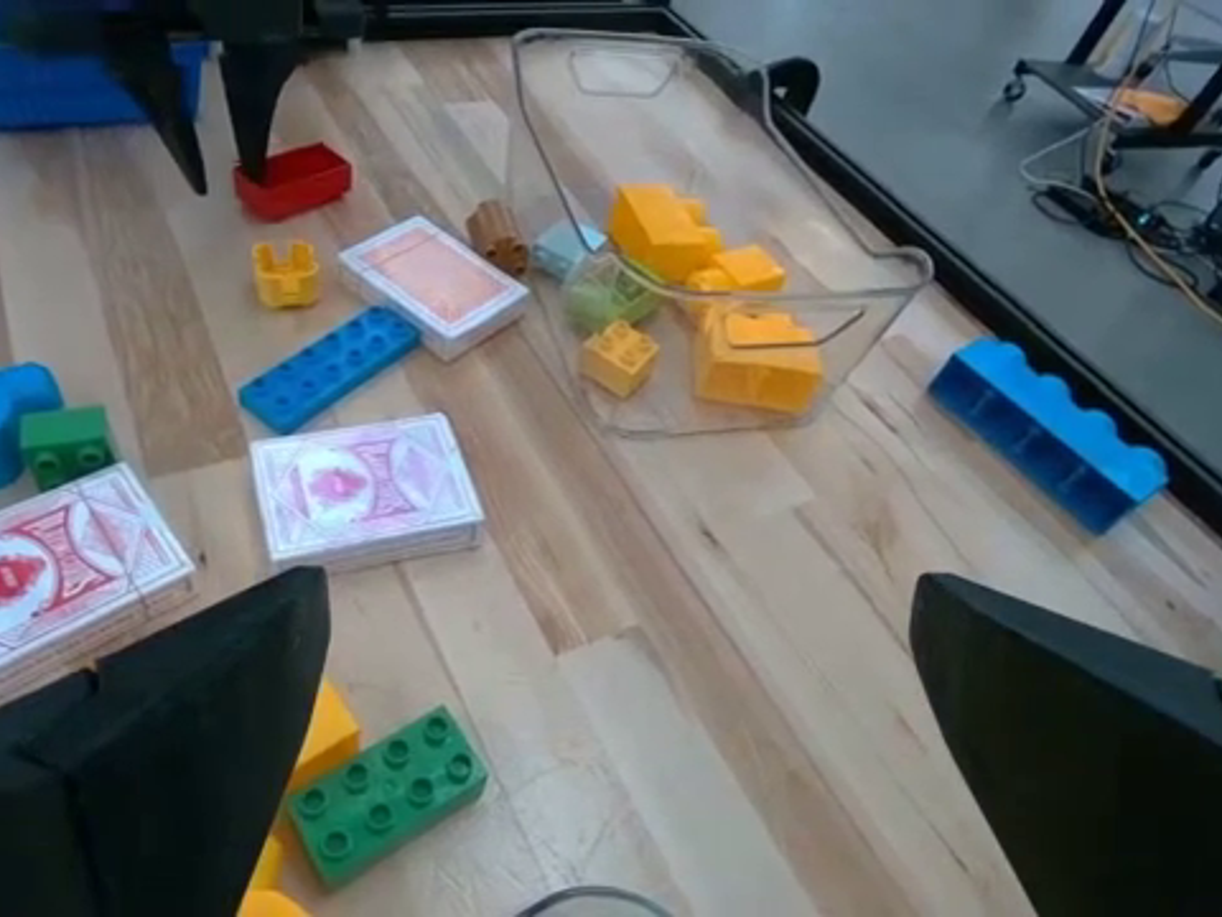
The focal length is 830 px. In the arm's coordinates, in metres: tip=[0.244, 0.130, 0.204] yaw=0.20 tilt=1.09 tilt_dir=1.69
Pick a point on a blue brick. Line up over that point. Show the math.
Blue brick: pixel (1098, 472)
Going straight down, the gripper lands: below the image
Offset right in the image ~ 0.325 m
Offset up in the image ~ 0.237 m
Image right, in the arm's axes = (cos(yaw), sin(yaw)) = (cos(0.20), sin(0.20)) = (0.980, 0.199)
Image up, in the arm's axes = (-sin(yaw), cos(yaw)) = (-0.199, 0.980)
Move = offset right * image right + offset up * image up = 0.325 * (0.980, 0.199) + 0.237 * (-0.199, 0.980) = (0.271, 0.297) m
New position = tip + move = (0.244, 0.130) + (0.271, 0.297) = (0.515, 0.427) m
Distance to move = sqrt(0.271**2 + 0.297**2) = 0.402 m
Lined up already (within 0.02 m)? 0.402 >= 0.02, so no
